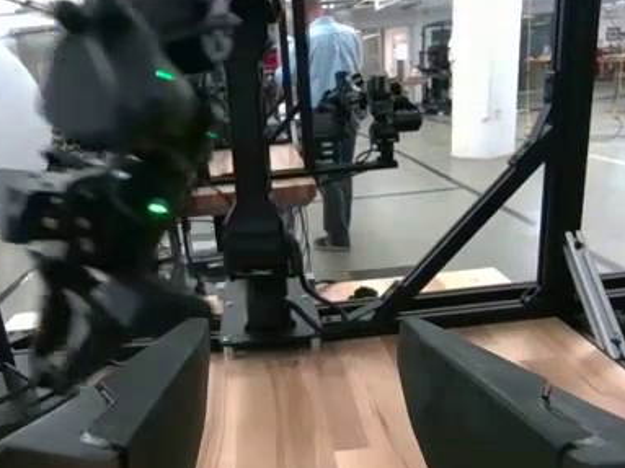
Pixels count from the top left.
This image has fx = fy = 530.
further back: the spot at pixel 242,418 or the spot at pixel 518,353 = the spot at pixel 518,353
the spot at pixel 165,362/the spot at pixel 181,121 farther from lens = the spot at pixel 181,121
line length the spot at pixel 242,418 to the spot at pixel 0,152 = 0.340m
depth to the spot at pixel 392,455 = 0.462m
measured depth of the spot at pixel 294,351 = 0.650m
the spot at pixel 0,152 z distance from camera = 0.446m
